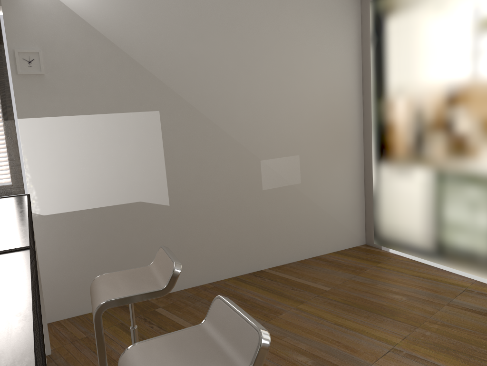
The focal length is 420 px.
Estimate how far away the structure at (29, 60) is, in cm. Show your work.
Opposite edges: (16, 61), (43, 62)
Actual size ~ 20.3 cm
Apparent size = sqrt((43 - 16)**2 + (62 - 61)**2) = 27 px
Depth = focal length * actual size / apparent size = 420 * 20.3 / 27 = 315.8 cm
